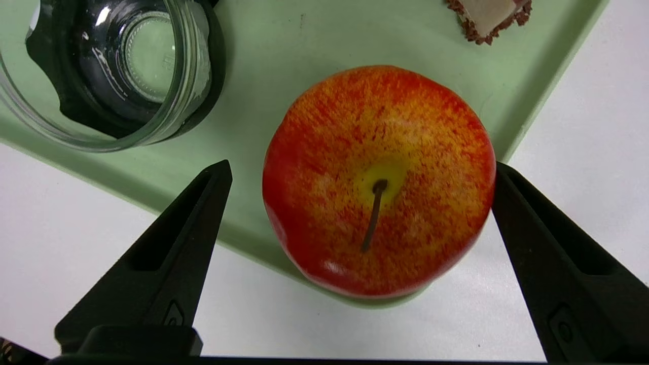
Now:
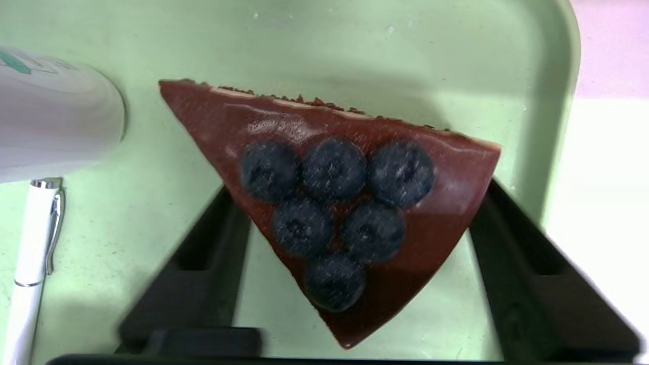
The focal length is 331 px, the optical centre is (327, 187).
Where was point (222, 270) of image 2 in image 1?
on the gripper
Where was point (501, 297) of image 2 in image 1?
on the gripper
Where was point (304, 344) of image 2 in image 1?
[352, 43]
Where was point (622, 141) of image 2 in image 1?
out of view
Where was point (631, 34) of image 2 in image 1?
out of view
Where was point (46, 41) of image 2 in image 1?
out of view
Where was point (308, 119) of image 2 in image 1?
out of view
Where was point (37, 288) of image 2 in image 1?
out of view
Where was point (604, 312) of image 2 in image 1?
on the gripper
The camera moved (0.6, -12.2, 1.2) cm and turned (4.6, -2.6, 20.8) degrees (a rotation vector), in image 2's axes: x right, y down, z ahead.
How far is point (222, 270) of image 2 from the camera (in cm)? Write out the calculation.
Same point in image 1: it moves with the camera, so can't triangulate
Depth by eye: about 8.3 cm
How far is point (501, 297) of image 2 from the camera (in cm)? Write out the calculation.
Same point in image 1: it moves with the camera, so can't triangulate
Depth by eye: about 8.9 cm
